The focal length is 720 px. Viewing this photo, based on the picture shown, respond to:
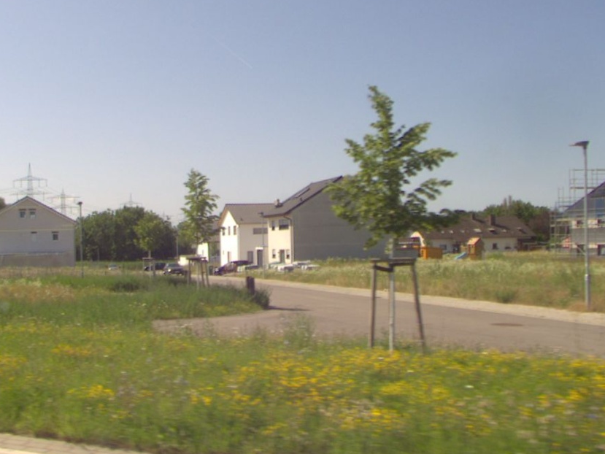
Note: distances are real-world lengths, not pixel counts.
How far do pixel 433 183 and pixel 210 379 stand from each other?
539 centimetres

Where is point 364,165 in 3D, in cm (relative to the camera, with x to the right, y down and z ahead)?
(98, -96, 1189)

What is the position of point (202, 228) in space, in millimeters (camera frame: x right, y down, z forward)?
(-3636, 57, 25632)

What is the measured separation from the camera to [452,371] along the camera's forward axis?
6.82 m

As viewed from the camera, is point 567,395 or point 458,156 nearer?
point 567,395

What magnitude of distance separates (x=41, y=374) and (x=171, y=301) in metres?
15.7

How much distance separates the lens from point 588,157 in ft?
76.0

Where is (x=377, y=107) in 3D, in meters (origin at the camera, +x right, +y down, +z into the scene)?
(1.15, -1.79, 11.52)

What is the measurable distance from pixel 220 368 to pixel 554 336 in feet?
39.9

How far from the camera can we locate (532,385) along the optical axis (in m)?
6.56

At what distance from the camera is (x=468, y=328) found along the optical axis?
62.3 feet

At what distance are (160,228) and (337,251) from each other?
33703 mm

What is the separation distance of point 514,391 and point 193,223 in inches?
810

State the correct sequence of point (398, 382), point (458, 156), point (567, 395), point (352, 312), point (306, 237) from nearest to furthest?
1. point (567, 395)
2. point (398, 382)
3. point (458, 156)
4. point (352, 312)
5. point (306, 237)

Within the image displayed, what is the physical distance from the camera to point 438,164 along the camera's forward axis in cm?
1121

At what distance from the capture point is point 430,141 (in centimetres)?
1144

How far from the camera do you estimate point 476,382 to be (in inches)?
262

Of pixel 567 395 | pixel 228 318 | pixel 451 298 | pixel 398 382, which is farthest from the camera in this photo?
pixel 451 298

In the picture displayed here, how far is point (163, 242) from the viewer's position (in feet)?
125

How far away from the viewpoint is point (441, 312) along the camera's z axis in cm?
2414

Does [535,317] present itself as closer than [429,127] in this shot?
No

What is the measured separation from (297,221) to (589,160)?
46346 mm

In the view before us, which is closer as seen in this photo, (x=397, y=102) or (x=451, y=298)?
(x=397, y=102)
